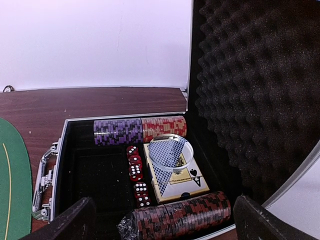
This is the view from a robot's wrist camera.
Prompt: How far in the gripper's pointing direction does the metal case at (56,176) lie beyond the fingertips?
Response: about 6.0 centimetres

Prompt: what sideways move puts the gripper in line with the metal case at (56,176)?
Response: left 12.5 centimetres

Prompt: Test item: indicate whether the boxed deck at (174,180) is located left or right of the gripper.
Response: right

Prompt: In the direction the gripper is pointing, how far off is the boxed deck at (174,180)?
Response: about 8.8 centimetres

